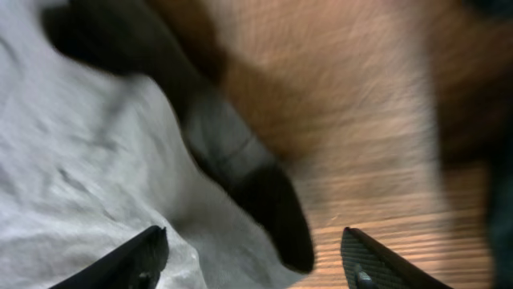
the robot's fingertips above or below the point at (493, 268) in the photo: Above.
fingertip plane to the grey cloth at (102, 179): 2.2 cm.
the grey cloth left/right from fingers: Left: 6.5 cm.
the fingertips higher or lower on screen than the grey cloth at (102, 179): Lower.
